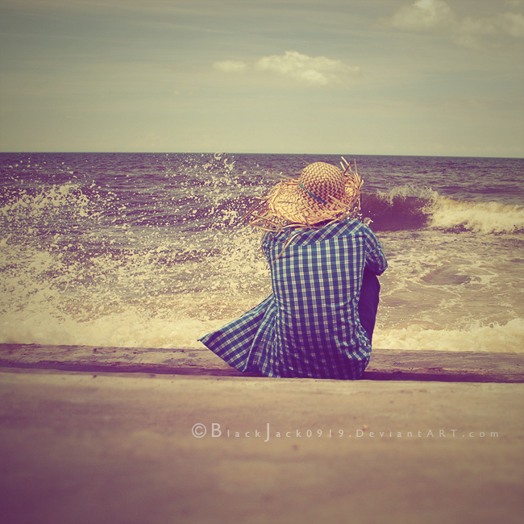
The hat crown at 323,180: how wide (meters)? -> 0.171 m.
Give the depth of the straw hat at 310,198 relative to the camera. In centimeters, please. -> 176.3 cm.
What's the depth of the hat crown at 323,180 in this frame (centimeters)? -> 174.8 cm.
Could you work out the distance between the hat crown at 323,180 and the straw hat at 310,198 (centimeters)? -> 8.0 cm.
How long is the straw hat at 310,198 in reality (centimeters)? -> 42.9 cm.
